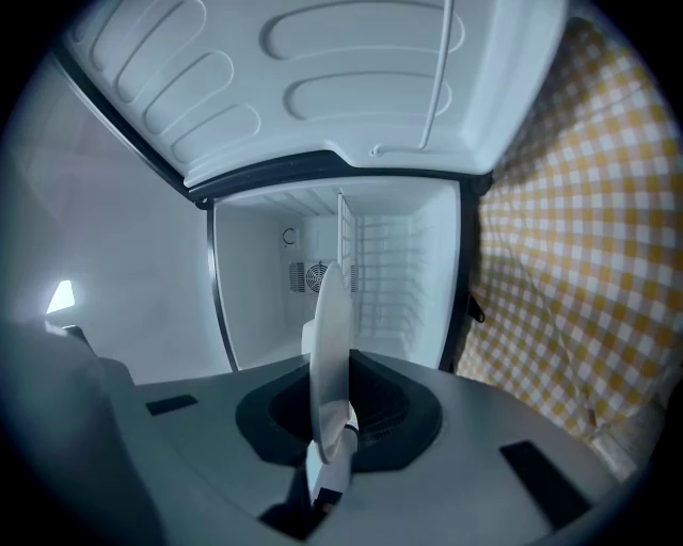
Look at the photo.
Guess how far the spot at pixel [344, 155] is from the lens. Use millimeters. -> 122mm
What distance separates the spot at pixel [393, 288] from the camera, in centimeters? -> 42.7cm
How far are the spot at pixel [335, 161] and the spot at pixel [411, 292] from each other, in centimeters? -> 35.5cm
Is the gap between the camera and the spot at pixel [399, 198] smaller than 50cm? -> yes
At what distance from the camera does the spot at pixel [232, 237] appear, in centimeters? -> 29.7cm
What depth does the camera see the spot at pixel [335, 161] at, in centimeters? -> 15.5cm
